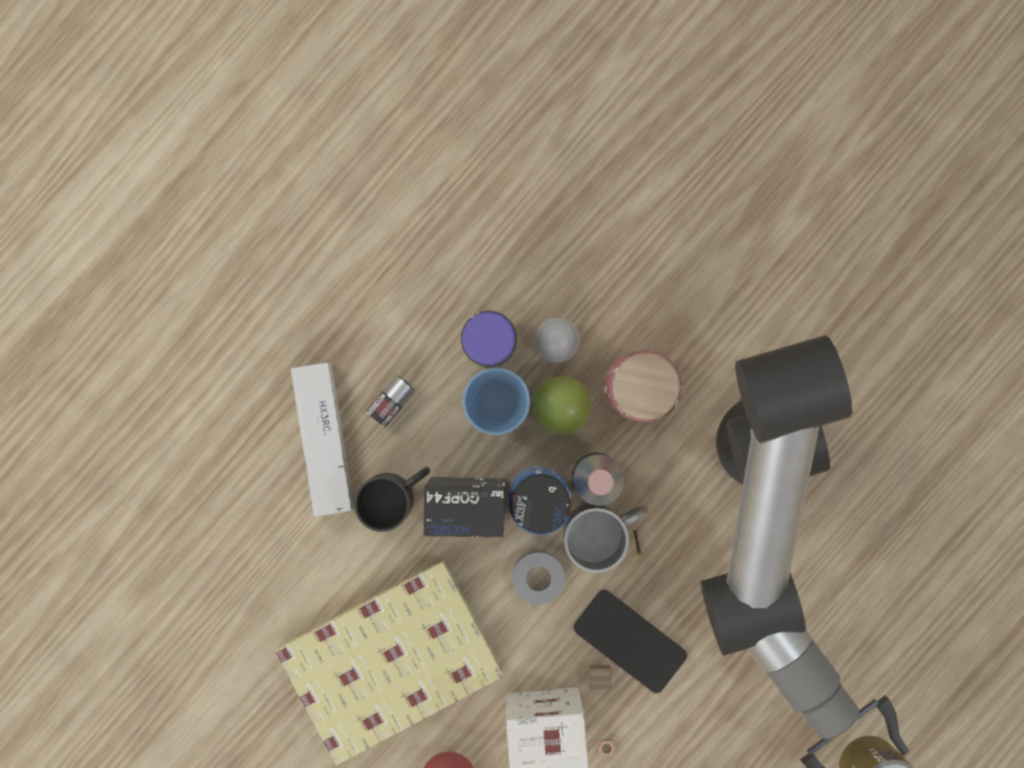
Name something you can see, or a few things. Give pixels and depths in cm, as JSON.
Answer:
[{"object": "bottle", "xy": [597, 478], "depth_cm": 197.6}, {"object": "jar", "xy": [643, 386], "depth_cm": 197.5}]

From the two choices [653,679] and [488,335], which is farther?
[653,679]

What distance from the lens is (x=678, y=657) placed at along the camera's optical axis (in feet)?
6.91

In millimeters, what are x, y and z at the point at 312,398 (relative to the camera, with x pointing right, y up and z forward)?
(-251, -18, 2074)

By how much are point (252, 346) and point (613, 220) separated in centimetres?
49.0

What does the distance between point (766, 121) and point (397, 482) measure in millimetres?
660

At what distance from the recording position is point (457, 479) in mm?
2067

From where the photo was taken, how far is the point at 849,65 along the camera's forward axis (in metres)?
2.11

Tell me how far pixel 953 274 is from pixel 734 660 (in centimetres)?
56.9

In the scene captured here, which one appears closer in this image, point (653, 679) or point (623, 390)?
point (623, 390)

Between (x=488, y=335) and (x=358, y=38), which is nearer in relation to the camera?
(x=488, y=335)

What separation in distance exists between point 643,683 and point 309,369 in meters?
0.58

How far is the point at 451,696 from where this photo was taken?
208.0cm

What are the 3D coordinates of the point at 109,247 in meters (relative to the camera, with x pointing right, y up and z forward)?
(-0.516, 0.175, 2.112)

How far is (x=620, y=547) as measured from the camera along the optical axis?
81.95 inches

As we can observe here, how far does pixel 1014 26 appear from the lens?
2112mm

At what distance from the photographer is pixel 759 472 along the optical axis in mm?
1799

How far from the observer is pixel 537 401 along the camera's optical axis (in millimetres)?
2060
